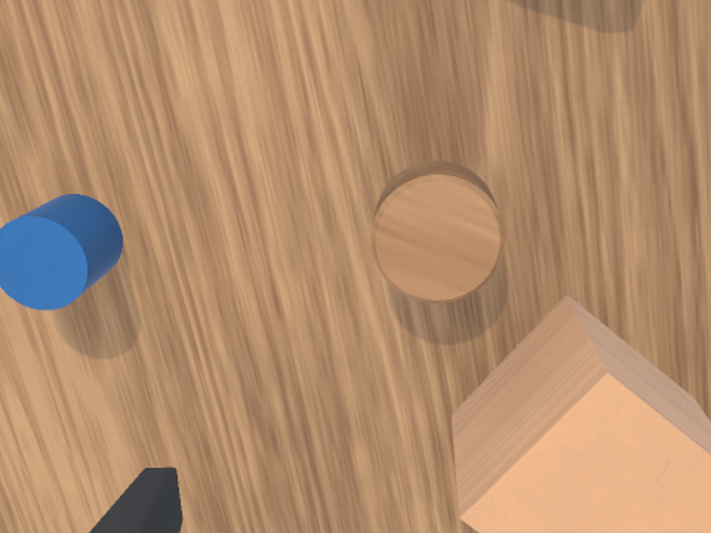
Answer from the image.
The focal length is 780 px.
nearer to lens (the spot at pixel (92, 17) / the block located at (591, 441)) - The block located at (591, 441).
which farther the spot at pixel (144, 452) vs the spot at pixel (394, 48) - The spot at pixel (144, 452).
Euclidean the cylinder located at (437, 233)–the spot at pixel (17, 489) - 16.7 cm.
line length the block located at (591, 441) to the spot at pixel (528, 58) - 10.0 cm.
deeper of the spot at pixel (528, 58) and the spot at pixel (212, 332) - The spot at pixel (212, 332).
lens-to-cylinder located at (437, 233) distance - 20.0 cm.
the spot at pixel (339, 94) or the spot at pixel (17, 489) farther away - The spot at pixel (17, 489).
